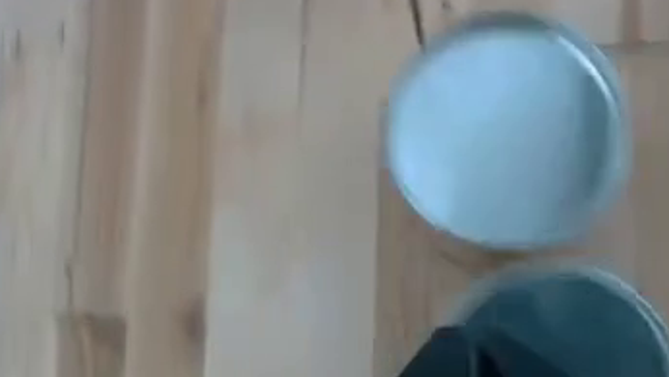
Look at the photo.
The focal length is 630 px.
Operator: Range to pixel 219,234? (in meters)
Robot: 0.333
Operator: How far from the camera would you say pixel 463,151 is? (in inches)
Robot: 6.7
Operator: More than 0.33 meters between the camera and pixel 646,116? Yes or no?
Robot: No
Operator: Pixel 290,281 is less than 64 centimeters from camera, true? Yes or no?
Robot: Yes
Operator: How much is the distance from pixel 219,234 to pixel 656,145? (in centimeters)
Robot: 21.5
